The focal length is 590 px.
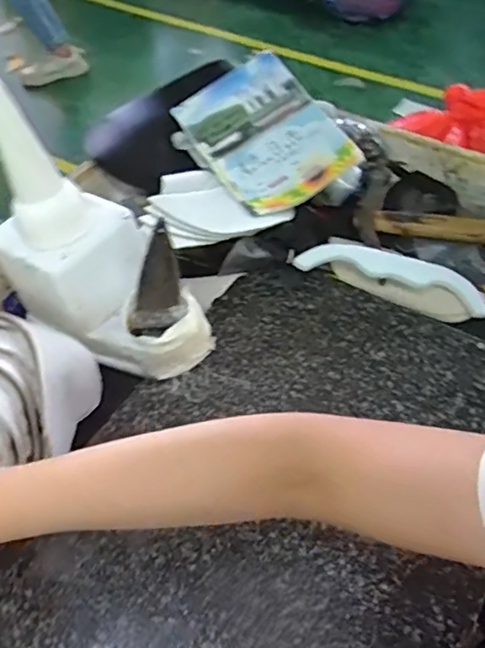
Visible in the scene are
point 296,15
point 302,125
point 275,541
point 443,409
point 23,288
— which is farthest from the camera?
point 296,15

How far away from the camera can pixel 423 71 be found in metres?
1.94

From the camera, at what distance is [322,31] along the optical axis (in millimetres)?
2237

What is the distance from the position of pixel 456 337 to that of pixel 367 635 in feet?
0.93

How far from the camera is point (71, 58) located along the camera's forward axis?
2.27 meters

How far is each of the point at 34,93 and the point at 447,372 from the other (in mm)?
2211

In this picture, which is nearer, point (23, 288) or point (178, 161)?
point (23, 288)

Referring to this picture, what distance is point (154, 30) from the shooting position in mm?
2510

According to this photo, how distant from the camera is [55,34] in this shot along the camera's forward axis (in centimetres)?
222.6

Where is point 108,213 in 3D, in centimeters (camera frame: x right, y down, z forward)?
(-12.6, -10.3, 55.9)

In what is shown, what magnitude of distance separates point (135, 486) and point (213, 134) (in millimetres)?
481

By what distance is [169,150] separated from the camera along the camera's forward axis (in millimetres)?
725

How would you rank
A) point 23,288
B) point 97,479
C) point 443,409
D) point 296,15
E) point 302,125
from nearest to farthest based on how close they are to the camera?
point 97,479, point 443,409, point 23,288, point 302,125, point 296,15

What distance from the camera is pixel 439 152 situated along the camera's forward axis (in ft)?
2.13

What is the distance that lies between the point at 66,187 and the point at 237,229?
17.3 cm

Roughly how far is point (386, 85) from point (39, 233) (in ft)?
5.75

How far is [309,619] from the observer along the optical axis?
1.406 feet

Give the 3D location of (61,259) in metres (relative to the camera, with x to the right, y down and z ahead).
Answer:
(-0.162, -0.058, 0.528)

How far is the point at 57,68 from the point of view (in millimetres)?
2309

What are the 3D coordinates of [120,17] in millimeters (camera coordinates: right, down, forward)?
(-522, -1312, 2582)

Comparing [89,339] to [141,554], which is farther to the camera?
[89,339]

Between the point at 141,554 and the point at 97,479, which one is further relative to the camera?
the point at 141,554

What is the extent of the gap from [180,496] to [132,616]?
143mm
